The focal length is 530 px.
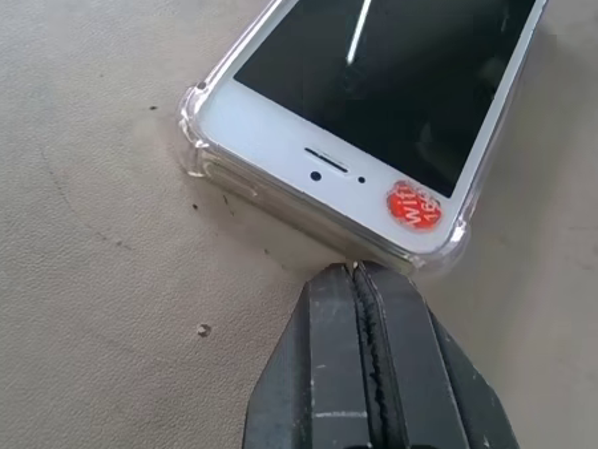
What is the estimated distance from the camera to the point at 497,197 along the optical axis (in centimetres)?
12.3

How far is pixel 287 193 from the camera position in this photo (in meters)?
0.099

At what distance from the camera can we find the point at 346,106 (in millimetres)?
111

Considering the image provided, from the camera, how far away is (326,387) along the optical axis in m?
0.062

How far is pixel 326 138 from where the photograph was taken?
10.5 centimetres

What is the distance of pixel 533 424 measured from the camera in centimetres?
9.8

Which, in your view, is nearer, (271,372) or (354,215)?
(271,372)

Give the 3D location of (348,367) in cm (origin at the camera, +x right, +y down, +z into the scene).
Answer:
(0.6, 1.8, 6.5)

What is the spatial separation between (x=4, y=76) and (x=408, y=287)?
91 mm

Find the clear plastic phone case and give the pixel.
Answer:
(193, 133)

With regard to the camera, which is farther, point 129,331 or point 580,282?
point 580,282

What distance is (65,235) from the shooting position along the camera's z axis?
9.6 centimetres

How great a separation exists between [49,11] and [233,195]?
0.198 feet

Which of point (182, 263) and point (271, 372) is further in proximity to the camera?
point (182, 263)

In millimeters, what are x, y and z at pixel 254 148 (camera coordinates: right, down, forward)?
(-8, -14, 100)

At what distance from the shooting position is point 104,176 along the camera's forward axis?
0.104 meters

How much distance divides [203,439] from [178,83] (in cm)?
7.6

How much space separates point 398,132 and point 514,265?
4.0cm
